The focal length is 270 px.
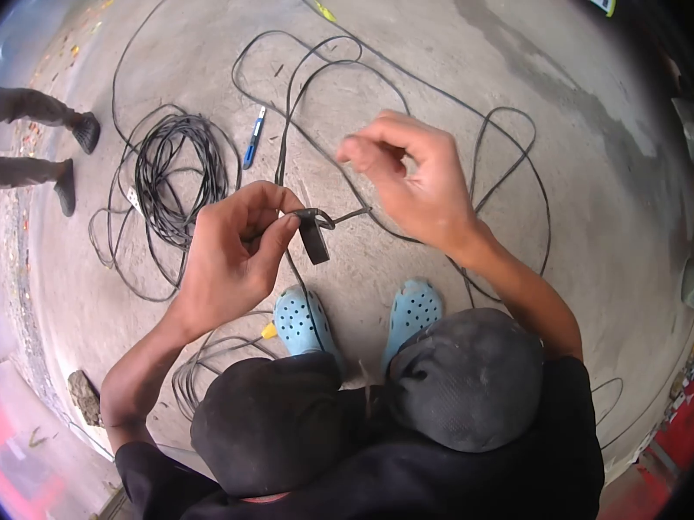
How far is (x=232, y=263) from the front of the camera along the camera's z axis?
0.567ft

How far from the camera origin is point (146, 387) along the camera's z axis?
192 millimetres

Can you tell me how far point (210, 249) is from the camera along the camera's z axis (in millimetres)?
163

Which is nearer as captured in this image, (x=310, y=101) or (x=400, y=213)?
(x=400, y=213)

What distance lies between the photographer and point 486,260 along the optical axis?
204 millimetres

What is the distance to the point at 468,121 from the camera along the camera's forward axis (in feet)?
1.70

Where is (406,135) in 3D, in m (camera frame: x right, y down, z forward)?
(0.043, -0.087, 0.171)

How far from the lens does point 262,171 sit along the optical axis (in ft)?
1.81

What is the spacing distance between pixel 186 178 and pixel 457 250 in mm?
634

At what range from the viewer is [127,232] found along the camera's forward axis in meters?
0.58

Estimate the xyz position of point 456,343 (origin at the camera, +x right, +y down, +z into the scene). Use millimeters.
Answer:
(78, 59, 172)

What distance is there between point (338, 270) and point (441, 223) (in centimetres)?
40.8

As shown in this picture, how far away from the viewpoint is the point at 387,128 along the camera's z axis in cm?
17.4

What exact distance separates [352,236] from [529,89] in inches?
25.27

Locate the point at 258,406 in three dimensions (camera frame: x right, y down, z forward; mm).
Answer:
(-60, 102, 157)

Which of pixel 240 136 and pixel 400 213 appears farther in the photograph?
pixel 240 136

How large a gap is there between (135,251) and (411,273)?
0.75 m

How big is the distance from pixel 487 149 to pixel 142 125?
919 millimetres

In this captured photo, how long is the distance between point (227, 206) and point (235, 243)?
0.087 feet

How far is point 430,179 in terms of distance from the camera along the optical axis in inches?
6.92
